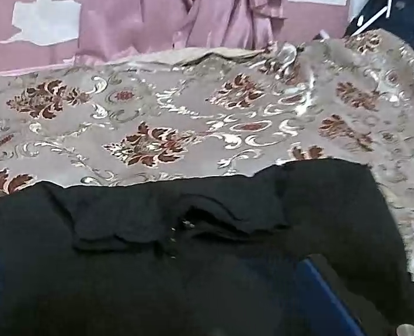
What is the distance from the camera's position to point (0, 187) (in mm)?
461

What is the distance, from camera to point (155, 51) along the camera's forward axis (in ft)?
3.585

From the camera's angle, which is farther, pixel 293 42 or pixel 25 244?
pixel 293 42

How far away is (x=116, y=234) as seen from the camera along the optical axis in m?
0.364

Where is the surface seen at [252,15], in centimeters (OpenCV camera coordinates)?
(16.2, -49.4, 109.8)

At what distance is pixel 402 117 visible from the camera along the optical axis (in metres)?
0.943

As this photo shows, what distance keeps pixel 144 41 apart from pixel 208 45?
0.209 metres

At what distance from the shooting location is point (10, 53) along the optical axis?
978 mm

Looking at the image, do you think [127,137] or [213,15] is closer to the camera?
[127,137]

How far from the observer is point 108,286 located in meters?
0.318

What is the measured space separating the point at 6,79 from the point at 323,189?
0.804 metres

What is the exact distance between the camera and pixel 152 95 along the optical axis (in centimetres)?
80.7

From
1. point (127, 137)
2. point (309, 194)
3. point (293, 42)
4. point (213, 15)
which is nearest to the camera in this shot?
point (309, 194)

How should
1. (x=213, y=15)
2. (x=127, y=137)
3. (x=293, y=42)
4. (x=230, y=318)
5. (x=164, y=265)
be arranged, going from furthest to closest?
(x=293, y=42)
(x=213, y=15)
(x=127, y=137)
(x=164, y=265)
(x=230, y=318)

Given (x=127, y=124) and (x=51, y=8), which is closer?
(x=127, y=124)

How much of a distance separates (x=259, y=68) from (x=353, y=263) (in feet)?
2.624

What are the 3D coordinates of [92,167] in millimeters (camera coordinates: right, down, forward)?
(-181, 0, 548)

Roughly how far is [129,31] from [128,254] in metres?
0.867

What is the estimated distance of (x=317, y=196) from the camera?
1.470ft

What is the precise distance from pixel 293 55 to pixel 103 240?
3.207 ft

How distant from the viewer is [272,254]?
0.378 meters

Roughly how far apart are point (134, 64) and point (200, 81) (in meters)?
0.211

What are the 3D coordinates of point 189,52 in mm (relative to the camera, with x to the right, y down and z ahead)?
(-46, -360, 1085)
